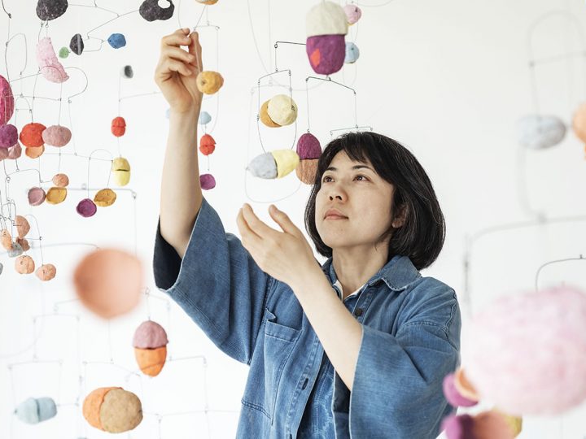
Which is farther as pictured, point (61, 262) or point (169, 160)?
point (61, 262)

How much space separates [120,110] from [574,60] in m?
0.92

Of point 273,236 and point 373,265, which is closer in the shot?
point 273,236

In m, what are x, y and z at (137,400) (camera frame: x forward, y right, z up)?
(0.72, -0.16, -0.19)

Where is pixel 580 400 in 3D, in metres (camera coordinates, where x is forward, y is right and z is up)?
(0.39, 0.16, -0.10)

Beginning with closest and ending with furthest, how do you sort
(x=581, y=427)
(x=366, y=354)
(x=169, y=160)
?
(x=366, y=354)
(x=169, y=160)
(x=581, y=427)

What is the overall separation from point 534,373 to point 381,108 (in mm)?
1024

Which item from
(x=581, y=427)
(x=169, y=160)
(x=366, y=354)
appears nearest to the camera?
(x=366, y=354)

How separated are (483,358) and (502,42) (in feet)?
3.60

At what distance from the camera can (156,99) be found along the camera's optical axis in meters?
1.40

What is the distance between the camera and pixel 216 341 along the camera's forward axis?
85cm

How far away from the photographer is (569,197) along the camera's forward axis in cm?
134

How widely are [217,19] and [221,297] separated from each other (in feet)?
2.50

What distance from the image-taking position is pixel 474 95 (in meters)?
1.35

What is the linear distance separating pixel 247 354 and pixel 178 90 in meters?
0.35

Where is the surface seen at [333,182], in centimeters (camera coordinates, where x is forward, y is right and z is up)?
(84, 5, 5)

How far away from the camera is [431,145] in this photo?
4.42 feet

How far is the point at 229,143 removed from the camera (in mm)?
1377

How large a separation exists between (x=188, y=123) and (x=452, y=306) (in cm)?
35

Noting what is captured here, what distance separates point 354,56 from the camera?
0.90 metres

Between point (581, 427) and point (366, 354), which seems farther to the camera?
point (581, 427)

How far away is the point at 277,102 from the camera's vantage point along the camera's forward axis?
2.62ft

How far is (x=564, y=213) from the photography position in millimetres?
1331
